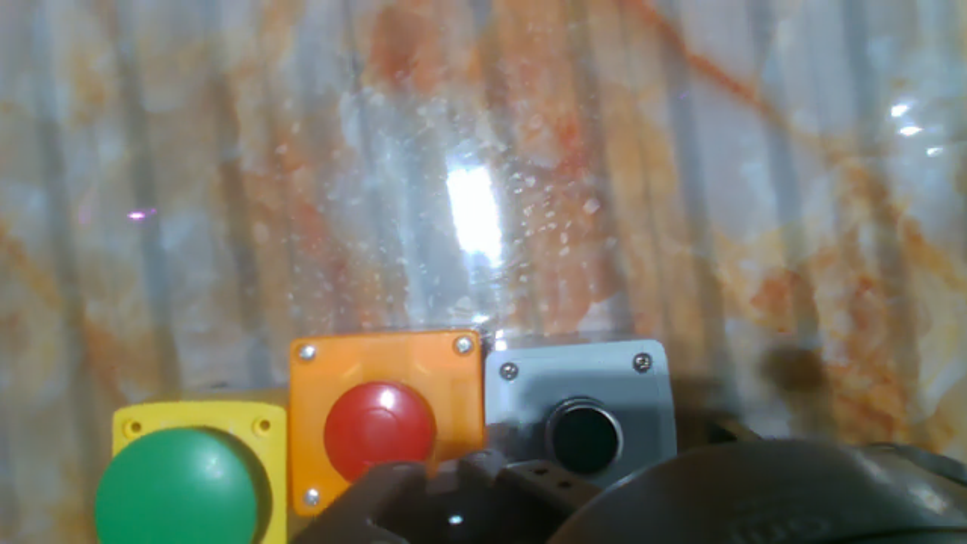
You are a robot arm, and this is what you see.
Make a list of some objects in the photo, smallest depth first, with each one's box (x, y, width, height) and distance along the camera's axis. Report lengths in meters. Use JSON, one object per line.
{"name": "yellow box with green button", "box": [95, 400, 192, 144], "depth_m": 0.255}
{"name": "gray box with black button", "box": [484, 340, 193, 147], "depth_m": 0.259}
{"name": "orange box with red button", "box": [289, 329, 196, 186], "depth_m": 0.259}

